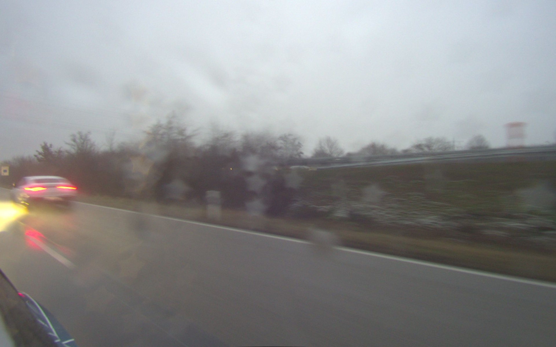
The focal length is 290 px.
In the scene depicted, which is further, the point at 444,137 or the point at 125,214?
the point at 444,137

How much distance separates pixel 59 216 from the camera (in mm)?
11401

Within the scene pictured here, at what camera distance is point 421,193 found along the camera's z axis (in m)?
14.9

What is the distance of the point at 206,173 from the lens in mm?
17928

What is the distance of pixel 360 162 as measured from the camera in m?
21.9

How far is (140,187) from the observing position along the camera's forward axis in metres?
21.4

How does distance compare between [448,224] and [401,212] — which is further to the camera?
[401,212]

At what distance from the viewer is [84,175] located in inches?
1242

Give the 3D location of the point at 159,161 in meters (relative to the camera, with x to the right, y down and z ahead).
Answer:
(-8.63, -0.79, 21.87)

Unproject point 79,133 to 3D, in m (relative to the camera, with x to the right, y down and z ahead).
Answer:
(-29.26, -5.77, 43.50)

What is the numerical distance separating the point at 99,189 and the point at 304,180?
20.9m

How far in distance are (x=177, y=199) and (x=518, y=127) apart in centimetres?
1915

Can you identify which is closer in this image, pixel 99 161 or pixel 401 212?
pixel 401 212

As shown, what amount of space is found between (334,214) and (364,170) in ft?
14.4

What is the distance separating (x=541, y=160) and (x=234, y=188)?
14.6 m

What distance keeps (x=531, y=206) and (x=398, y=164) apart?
22.2 feet

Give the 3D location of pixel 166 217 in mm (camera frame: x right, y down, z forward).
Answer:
(-4080, 1648, 11009)

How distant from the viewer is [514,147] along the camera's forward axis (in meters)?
15.5

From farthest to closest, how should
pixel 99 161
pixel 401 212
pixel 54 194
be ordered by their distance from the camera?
1. pixel 99 161
2. pixel 401 212
3. pixel 54 194

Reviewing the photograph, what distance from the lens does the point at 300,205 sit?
18.8 meters

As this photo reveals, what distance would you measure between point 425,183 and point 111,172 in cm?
2614

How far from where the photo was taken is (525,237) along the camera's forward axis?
34.2 ft

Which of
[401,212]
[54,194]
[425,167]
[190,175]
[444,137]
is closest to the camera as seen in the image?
[54,194]
